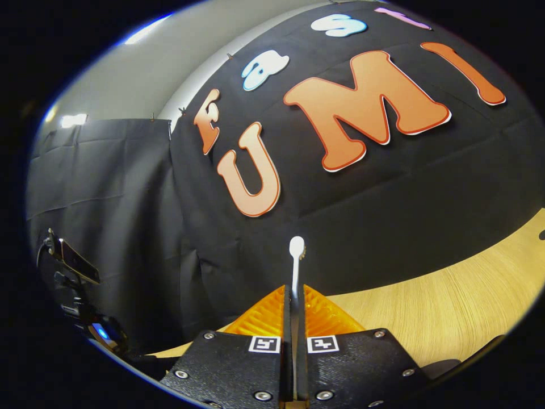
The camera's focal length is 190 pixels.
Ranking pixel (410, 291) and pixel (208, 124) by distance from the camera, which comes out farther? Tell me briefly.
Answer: That's pixel (208, 124).
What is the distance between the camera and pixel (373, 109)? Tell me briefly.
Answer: It's 306 mm away.
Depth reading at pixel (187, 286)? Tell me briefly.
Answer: The camera is 694 mm from pixel (187, 286).
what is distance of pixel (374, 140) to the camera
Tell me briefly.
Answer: I'd estimate 328 mm.
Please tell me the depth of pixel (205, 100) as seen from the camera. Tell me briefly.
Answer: Its depth is about 751 mm.
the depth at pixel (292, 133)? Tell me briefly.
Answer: Looks like 457 mm.
